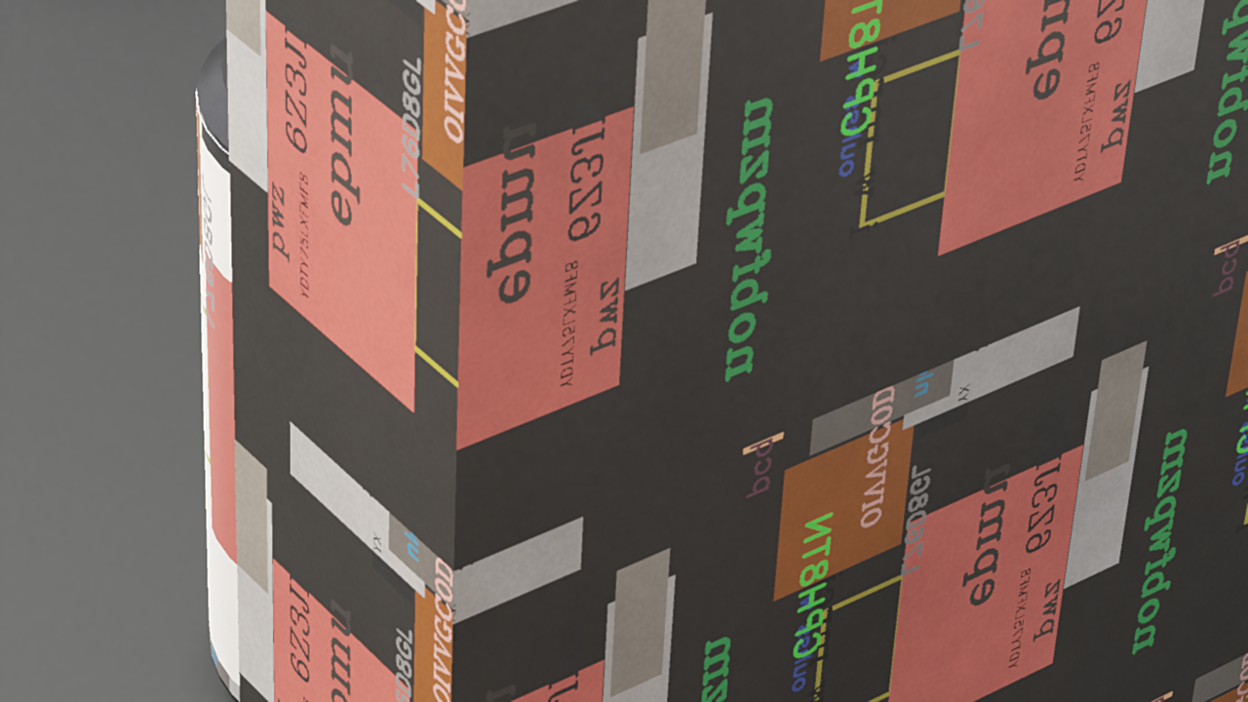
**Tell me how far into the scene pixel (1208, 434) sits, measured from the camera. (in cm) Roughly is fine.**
58cm

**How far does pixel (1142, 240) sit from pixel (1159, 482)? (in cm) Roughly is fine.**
5cm

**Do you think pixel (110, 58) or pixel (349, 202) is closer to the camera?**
pixel (349, 202)

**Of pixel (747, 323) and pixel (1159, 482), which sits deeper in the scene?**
pixel (1159, 482)

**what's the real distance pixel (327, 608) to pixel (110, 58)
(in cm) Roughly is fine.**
34cm

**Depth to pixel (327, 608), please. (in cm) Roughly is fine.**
52cm

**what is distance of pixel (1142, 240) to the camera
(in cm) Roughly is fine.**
54cm

